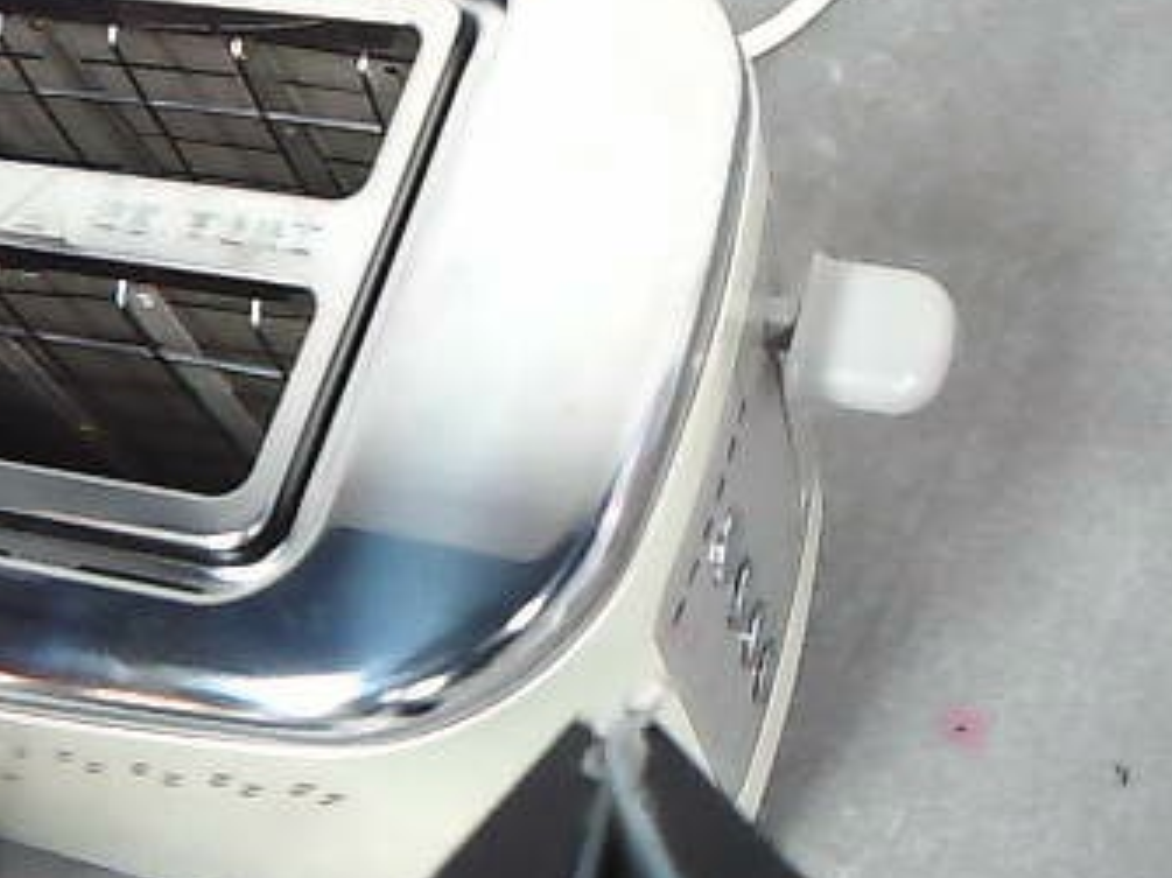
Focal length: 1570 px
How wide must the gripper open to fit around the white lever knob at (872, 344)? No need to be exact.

The white lever knob at (872, 344): about 3 cm.

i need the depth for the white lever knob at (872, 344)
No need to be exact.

Looks like 28 cm.

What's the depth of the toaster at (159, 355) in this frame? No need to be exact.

28 cm from the camera.

